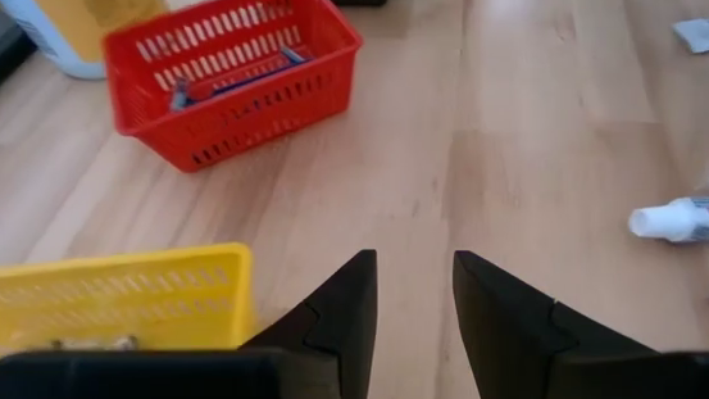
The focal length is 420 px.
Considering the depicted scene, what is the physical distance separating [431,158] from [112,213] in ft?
0.693

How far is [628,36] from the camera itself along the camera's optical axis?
0.319 m

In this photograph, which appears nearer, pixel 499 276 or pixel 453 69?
pixel 499 276

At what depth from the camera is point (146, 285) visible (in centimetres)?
19.5

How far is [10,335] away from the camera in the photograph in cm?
21.8

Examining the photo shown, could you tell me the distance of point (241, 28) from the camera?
32.6cm

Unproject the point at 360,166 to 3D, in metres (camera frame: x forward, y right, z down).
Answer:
(0.275, 0.005, -0.022)

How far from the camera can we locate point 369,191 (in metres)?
0.262

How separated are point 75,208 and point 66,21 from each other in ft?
0.482

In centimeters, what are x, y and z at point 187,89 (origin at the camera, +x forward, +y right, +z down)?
(32.8, -12.8, -8.5)

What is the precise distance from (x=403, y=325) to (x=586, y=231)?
0.385 ft

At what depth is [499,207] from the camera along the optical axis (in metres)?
0.244

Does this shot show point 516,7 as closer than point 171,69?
No

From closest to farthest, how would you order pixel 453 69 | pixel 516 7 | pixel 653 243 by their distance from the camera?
1. pixel 653 243
2. pixel 453 69
3. pixel 516 7

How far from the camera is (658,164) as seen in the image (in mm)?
247

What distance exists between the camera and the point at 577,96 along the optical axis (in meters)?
0.288

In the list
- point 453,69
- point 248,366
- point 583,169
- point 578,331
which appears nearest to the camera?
point 248,366

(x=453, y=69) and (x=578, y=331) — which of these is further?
(x=453, y=69)

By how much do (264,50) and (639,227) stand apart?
0.294m

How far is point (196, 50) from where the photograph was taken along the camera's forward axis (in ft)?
1.057

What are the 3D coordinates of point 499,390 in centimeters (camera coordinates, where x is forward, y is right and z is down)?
(7.5, 2.7, 3.5)

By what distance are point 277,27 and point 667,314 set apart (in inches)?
12.76

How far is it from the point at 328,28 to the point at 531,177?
175mm
